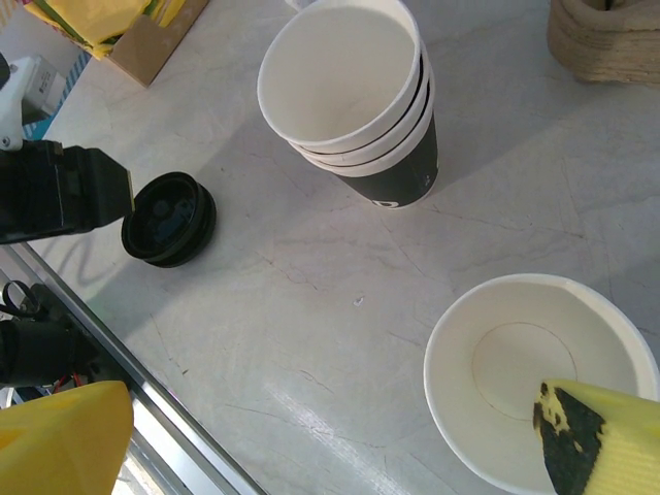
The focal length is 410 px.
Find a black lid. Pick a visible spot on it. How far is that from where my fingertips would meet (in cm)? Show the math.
Where the fingertips would meet: at (331, 401), depth ≈ 9.3 cm
Black lid: at (168, 229), depth ≈ 38.5 cm
Forward = object depth − fingertip depth = 38.5 − 9.3 = 29.2 cm
Right of the fingertips ≈ -15.1 cm
Down from the fingertips ≈ -5.4 cm
Distance = √(forward² + right² + down²) = √(29.2² + (-15.1)² + (-5.4)²) = 33.3 cm
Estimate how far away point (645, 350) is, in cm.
15.5
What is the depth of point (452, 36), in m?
0.342
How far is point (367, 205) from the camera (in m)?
0.335
